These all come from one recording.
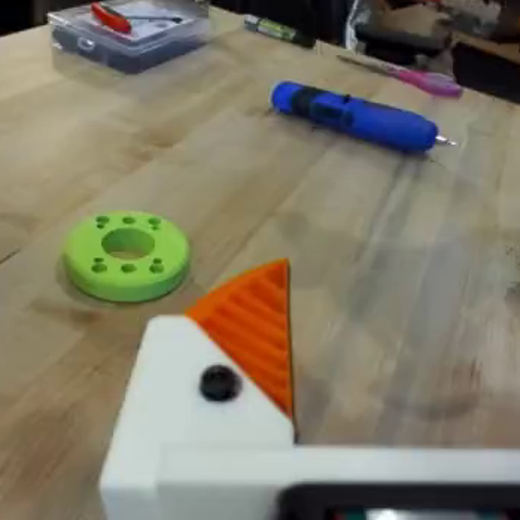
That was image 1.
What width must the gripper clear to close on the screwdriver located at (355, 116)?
about 4.7 cm
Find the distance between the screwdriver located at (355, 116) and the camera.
about 64.4 cm
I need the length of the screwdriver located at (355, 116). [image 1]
about 24.8 cm
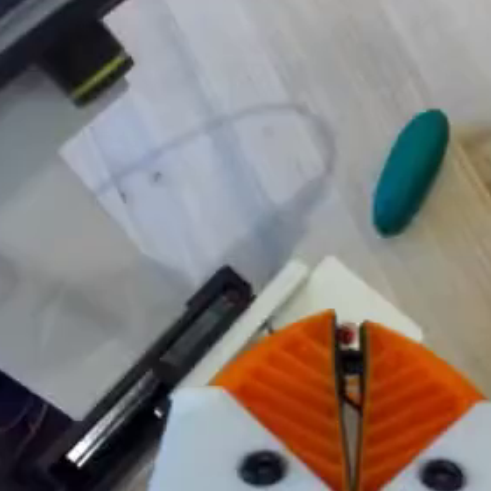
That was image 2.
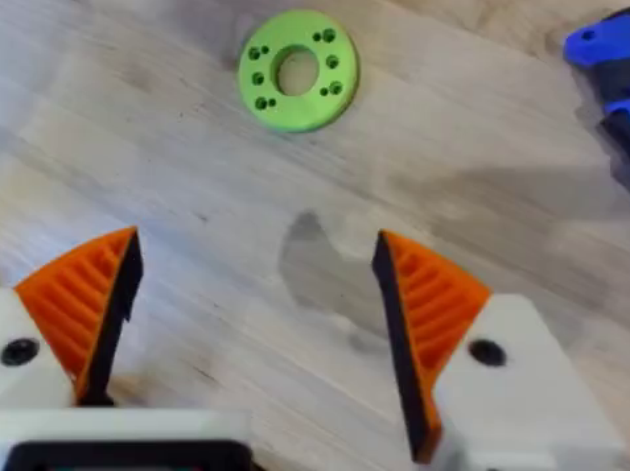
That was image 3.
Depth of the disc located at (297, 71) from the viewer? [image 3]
about 37.6 cm
